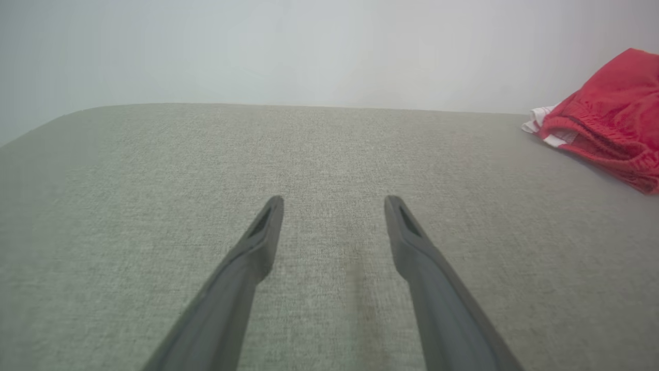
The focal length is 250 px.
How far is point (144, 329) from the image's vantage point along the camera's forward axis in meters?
0.113

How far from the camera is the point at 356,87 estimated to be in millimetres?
518

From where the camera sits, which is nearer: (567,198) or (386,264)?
(386,264)

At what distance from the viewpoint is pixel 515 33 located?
475 mm

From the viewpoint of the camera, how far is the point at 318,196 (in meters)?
0.186

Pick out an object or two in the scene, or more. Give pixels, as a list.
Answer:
- garment [609,123]

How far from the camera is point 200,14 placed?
1.405ft

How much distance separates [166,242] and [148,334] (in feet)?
0.179

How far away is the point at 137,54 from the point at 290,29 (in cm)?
28.5

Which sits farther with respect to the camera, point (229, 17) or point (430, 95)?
point (430, 95)

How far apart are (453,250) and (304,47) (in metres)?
0.452

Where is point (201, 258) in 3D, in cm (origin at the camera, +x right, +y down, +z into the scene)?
(-7.5, 4.3, 14.3)

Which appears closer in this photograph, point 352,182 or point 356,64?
point 352,182

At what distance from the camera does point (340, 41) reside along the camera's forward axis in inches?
18.45

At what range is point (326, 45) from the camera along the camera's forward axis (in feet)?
1.548

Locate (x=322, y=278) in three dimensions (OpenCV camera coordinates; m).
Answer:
(-0.004, 0.052, 0.137)

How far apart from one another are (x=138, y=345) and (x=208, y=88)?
0.494m

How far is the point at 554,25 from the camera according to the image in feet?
1.531
